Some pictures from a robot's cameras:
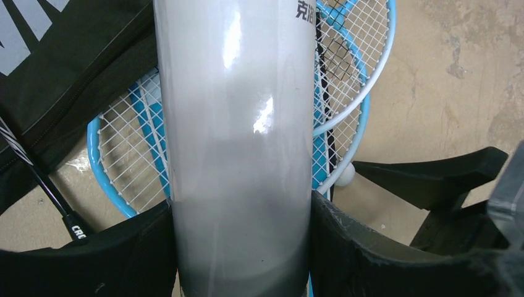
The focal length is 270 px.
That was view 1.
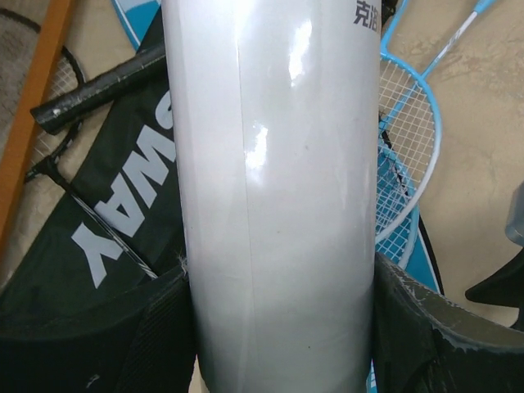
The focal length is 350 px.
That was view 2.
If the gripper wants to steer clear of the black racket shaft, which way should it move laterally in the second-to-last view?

right

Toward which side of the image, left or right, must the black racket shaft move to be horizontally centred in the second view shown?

right

